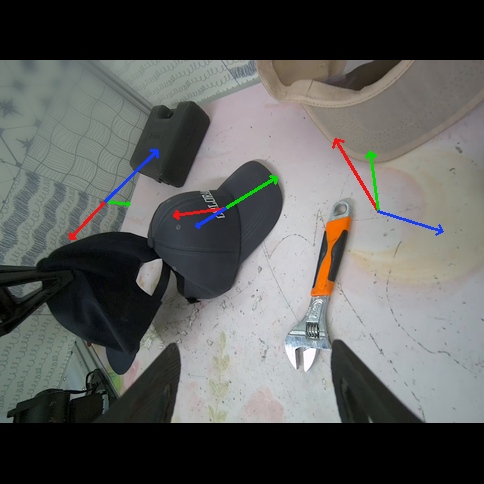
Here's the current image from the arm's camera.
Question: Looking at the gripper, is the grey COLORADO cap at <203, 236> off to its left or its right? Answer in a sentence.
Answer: I'm going with left.

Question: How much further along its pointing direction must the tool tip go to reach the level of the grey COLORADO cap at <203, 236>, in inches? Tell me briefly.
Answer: 8.1 inches.

